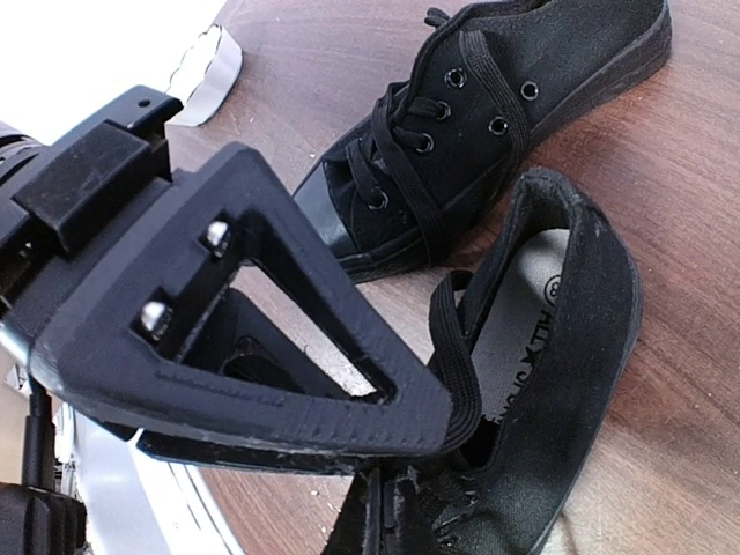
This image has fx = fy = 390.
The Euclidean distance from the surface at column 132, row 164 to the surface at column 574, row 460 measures 15.0 cm.
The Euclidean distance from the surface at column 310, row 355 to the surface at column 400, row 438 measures 17.4 cm.
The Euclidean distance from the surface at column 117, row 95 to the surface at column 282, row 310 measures 60.6 cm.
